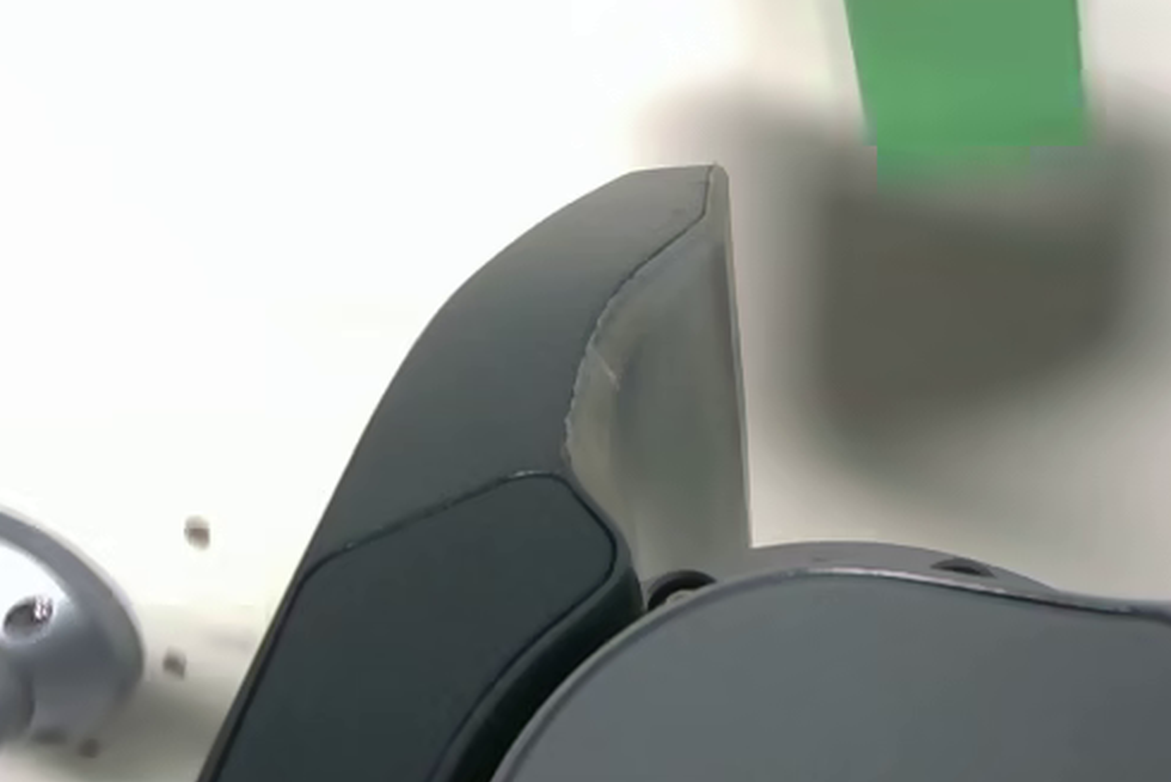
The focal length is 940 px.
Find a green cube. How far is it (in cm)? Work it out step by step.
Pixel: (964, 34)
Opposite edges: (854, 58), (1078, 21)
Span in pixels = √((1078 - 854)² + (58 - 21)²) = 227 px
True span ≈ 4.0 cm
Depth = focal length × true span / span in pixels = 940 × 4.0 / 227 = 16.6 cm
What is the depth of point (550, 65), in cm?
21.8
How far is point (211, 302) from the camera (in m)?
0.259
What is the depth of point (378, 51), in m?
0.222
